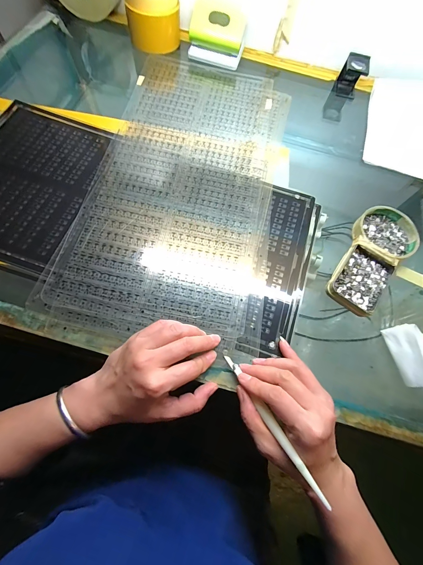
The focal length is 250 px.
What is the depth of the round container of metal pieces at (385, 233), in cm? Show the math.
Edge pixels: (357, 219), (418, 247)
True span ≈ 9.6 cm
Span in pixels = sqrt((418 - 357)^2 + (247 - 219)^2) = 67 px
Distance from the camera = focal length * true span / span in pixels = 250 * 9.6 / 67 = 35.8 cm
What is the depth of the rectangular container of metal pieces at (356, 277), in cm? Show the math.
Edge pixels: (375, 256), (344, 307)
True span ≈ 7.8 cm
Span in pixels = sqrt((375 - 344)^2 + (307 - 256)^2) = 60 px
Distance from the camera = focal length * true span / span in pixels = 250 * 7.8 / 60 = 32.5 cm
